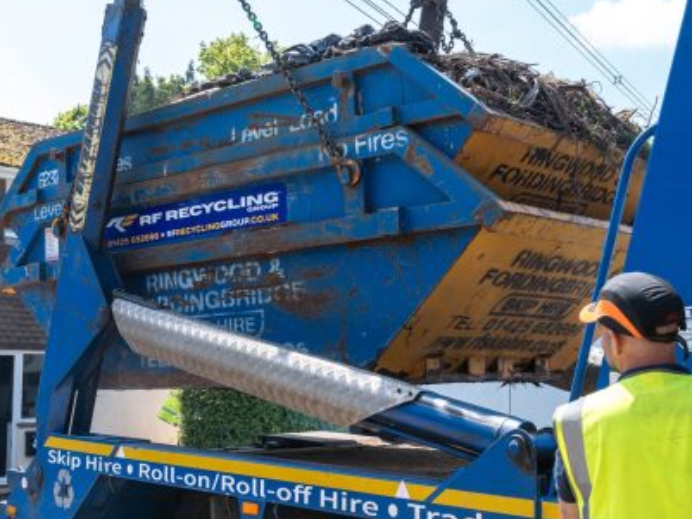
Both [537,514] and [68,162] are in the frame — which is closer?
[537,514]

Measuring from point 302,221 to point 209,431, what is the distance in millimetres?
11847

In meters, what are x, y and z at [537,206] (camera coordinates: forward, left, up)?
(4.70, -0.75, 0.21)

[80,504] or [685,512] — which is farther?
[80,504]

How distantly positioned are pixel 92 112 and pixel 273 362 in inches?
74.7

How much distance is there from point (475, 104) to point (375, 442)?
8.24 feet

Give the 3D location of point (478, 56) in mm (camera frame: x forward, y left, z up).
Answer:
(4760, -527, 808)

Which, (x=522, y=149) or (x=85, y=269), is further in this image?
(x=85, y=269)

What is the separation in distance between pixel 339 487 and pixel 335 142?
4.63 ft

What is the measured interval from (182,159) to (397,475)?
2.05 meters

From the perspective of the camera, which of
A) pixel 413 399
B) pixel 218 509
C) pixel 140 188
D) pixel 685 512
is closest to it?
pixel 685 512

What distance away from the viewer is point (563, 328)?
5.33 m

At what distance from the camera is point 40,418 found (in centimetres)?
560

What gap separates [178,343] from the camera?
4804mm

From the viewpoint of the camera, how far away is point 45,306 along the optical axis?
617 cm

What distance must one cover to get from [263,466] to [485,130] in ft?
4.75

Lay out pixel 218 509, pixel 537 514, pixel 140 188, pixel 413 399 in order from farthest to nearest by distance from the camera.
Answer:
pixel 140 188 > pixel 218 509 > pixel 413 399 > pixel 537 514

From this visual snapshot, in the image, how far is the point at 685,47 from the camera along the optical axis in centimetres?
335

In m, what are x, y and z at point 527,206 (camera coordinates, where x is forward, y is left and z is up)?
(4.57, -0.69, 0.20)

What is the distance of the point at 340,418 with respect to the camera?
4.14 meters

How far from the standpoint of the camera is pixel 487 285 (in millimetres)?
4619

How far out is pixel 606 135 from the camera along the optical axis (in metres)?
4.90

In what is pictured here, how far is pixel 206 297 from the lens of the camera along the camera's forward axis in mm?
5301
